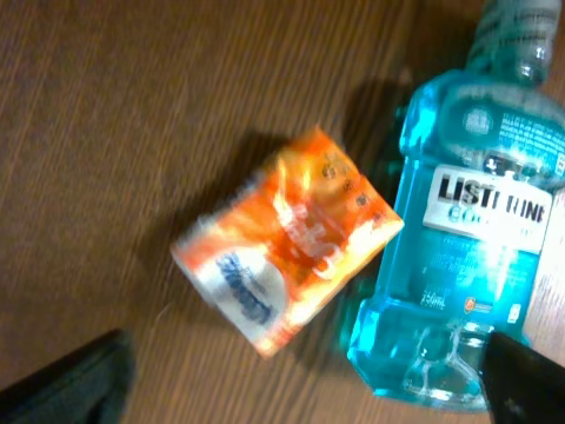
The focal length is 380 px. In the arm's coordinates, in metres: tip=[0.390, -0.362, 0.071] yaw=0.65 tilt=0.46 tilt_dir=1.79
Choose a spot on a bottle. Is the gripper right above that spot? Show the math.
Bottle: at (490, 139)
Spot straight below the gripper: (277, 299)
Error right in the image ≈ 0.081 m
Error up in the image ≈ 0.062 m
Image right, in the arm's axes = (cos(yaw), sin(yaw)) = (cos(0.65), sin(0.65)) = (0.796, 0.605)
Image up, in the arm's axes = (-sin(yaw), cos(yaw)) = (-0.605, 0.796)
Move = error right × image right + error up × image up = 0.081 × (0.796, 0.605) + 0.062 × (-0.605, 0.796) = (0.027, 0.098) m
Goal = tip + move = (0.390, -0.362) + (0.027, 0.098) = (0.417, -0.264) m
Length of the move = √(0.027² + 0.098²) = 0.102 m
Lined up (within 0.02 m)? 0.102 ≥ 0.02, so no
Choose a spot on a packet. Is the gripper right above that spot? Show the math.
Packet: at (270, 254)
Spot straight below the gripper: (277, 299)
Error right in the image ≈ -0.003 m
Error up in the image ≈ 0.016 m
Image right, in the arm's axes = (cos(yaw), sin(yaw)) = (cos(0.65), sin(0.65)) = (0.796, 0.605)
Image up, in the arm's axes = (-sin(yaw), cos(yaw)) = (-0.605, 0.796)
Move = error right × image right + error up × image up = -0.003 × (0.796, 0.605) + 0.016 × (-0.605, 0.796) = (-0.012, 0.011) m
Goal = tip + move = (0.390, -0.362) + (-0.012, 0.011) = (0.378, -0.351) m
Length of the move = √((-0.012)² + 0.011²) = 0.016 m
Lined up (within 0.02 m)? 0.016 < 0.02, so yes
